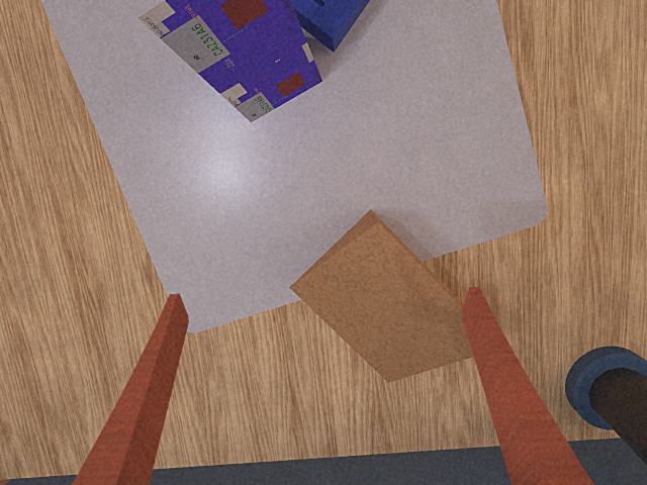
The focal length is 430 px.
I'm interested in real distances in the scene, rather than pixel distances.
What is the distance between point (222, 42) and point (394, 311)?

271 mm

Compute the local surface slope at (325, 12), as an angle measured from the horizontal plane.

0°

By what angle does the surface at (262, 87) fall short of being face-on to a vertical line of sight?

76°

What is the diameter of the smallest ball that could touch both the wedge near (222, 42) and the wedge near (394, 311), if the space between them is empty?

135 mm

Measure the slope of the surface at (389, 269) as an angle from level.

37°

